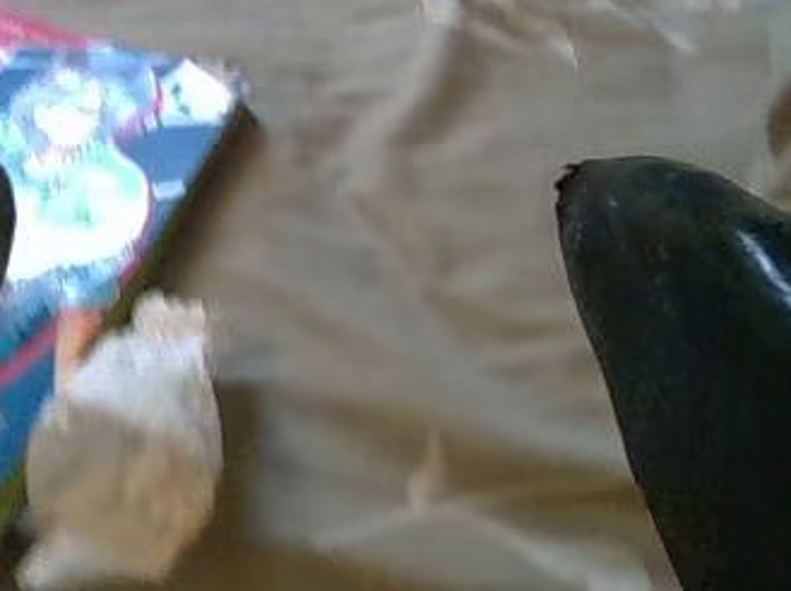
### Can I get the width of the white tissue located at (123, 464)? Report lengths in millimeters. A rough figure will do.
45 mm

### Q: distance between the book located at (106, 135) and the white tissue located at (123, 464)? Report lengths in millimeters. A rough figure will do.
Estimated: 125 mm.

